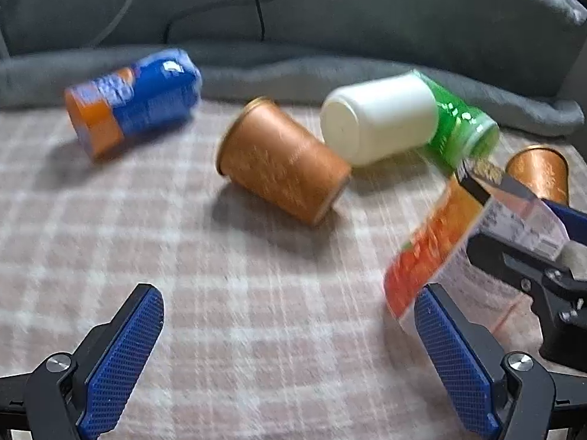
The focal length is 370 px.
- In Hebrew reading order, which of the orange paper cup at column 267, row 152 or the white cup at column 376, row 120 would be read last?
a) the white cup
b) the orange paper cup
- b)
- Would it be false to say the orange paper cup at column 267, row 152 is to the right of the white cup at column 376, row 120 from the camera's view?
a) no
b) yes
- b)
